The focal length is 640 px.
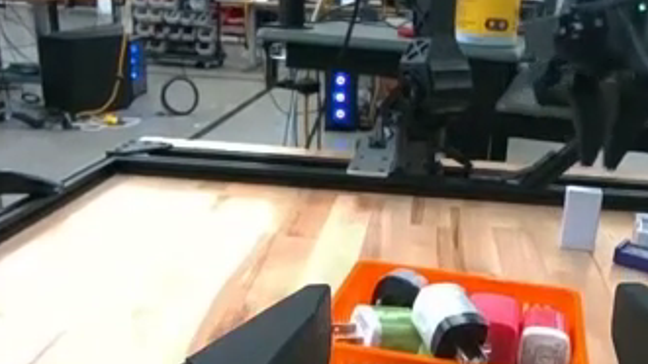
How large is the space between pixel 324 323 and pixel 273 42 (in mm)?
997

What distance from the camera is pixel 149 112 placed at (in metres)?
4.170

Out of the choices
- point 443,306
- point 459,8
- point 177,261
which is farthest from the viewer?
point 459,8

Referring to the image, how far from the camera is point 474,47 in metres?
1.032

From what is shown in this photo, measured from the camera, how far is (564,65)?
0.528m

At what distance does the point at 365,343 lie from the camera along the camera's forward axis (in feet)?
1.134

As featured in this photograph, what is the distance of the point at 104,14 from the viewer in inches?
180.12

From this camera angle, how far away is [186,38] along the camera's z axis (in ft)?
14.765

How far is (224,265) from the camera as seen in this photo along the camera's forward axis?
56.5 cm

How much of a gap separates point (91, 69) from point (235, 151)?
353.0cm

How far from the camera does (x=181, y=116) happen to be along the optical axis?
4052 mm

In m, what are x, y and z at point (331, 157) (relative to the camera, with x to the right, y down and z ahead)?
(0.013, -0.031, 0.832)

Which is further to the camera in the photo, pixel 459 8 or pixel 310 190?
pixel 459 8

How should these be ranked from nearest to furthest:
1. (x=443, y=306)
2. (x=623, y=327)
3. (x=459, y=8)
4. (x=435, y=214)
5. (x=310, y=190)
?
1. (x=623, y=327)
2. (x=443, y=306)
3. (x=435, y=214)
4. (x=310, y=190)
5. (x=459, y=8)

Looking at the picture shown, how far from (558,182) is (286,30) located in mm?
505

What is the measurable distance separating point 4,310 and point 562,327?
392mm

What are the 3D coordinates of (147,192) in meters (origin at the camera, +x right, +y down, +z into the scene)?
(-0.191, 0.012, 0.738)

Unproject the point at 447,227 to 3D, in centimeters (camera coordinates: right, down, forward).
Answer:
(13.0, 4.8, 65.0)

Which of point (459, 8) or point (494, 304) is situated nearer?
point (494, 304)

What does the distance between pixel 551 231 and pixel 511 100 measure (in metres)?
0.432

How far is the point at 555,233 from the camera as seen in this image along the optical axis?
2.107ft

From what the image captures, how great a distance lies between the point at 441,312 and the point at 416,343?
22 millimetres

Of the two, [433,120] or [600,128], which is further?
[433,120]
